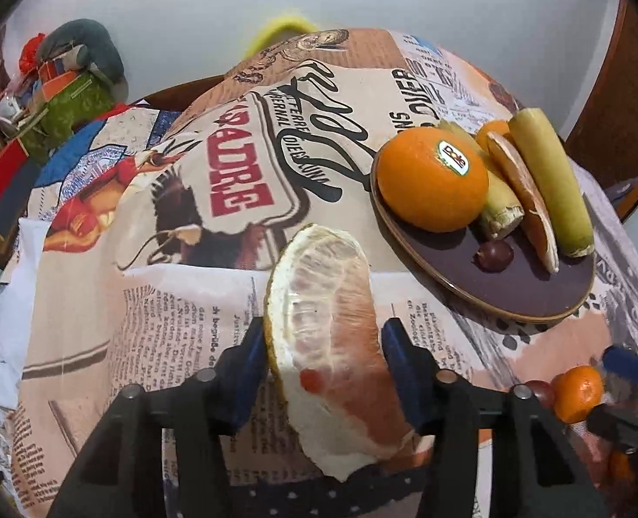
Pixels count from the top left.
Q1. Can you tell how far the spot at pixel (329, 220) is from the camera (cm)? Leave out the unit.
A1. 15.3

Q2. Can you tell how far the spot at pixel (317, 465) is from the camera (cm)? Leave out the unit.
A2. 8.6

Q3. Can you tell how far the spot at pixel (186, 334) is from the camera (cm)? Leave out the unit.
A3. 11.6

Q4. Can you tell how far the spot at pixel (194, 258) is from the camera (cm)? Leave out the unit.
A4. 13.2

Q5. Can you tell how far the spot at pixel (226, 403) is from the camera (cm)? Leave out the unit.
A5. 7.0

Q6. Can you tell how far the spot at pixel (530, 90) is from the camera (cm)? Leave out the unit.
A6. 109.7

